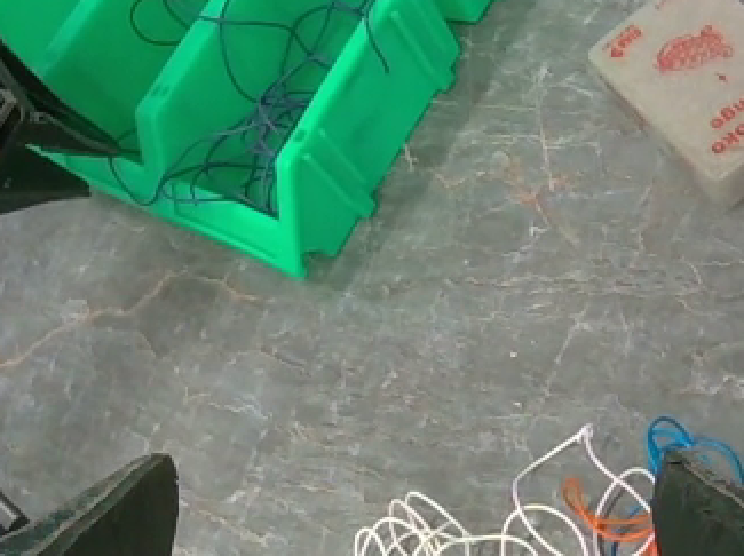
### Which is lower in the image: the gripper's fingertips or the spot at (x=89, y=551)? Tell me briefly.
The spot at (x=89, y=551) is lower in the image.

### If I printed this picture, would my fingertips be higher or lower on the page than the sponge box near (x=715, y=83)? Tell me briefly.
The fingertips are lower in the picture.

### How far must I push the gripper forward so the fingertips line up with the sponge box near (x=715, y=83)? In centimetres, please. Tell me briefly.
Looks like 28.0 centimetres.

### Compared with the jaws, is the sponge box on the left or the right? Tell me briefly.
Right, I think.

